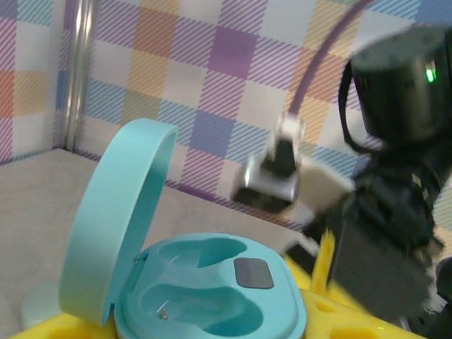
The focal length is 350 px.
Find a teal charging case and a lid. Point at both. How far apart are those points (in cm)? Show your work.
Teal charging case: pixel (212, 309), depth: about 7.4 cm
Lid: pixel (110, 217), depth: about 5.9 cm
Difference in the image plane: about 2.7 cm
Depth difference = 7.4 - 5.9 = 1.5 cm
Straight-line distance = sqrt(difference in the image plane^2 + depth difference^2) = sqrt(2.7^2 + 1.5^2) = 3.1 cm
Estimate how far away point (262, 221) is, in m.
0.705
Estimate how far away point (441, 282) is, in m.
0.420
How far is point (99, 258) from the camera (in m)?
0.059
